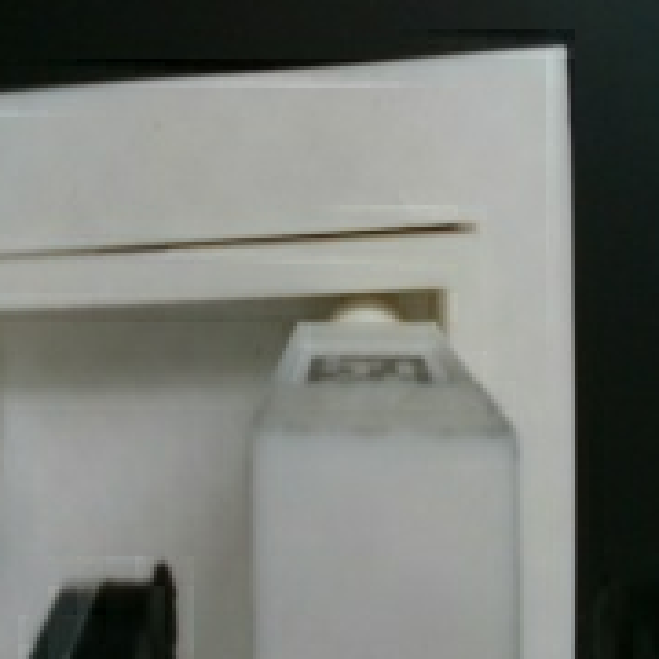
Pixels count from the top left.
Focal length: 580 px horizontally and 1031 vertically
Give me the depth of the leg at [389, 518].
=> about 6.5 centimetres
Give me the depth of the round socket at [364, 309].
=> about 12.8 centimetres
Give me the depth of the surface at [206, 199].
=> about 12.6 centimetres
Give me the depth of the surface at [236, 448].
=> about 15.6 centimetres
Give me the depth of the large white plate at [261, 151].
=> about 12.4 centimetres
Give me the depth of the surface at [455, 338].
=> about 12.5 centimetres
